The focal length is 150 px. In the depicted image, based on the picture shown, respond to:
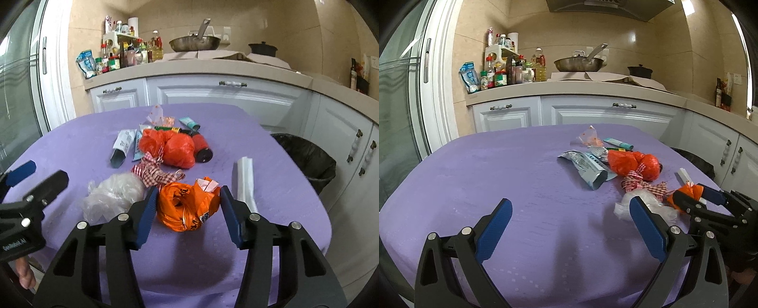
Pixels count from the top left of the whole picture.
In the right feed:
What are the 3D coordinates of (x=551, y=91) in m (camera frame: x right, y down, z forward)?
(-0.083, -0.298, 0.587)

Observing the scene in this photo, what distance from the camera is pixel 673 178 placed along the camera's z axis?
0.740 feet

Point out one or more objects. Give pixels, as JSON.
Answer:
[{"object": "clear plastic bag", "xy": [657, 207]}]

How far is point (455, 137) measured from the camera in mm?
527

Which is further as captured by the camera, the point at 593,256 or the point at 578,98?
the point at 578,98

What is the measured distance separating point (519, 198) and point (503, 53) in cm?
97.5

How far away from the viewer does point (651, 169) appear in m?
0.206

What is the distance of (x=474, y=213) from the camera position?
0.514 ft

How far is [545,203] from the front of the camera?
0.186 m

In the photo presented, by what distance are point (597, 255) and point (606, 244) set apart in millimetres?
17

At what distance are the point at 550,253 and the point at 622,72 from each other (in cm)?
128.8

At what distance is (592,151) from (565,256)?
0.665ft

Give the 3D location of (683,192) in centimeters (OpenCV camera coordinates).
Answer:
(13.6, 4.0, 13.2)

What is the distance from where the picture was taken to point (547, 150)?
334 millimetres

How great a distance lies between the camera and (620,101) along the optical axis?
2.004 ft

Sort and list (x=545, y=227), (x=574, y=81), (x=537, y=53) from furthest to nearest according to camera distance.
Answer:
(x=537, y=53) > (x=574, y=81) > (x=545, y=227)

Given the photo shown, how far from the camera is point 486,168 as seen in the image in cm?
26.0

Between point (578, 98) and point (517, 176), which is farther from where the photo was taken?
point (578, 98)
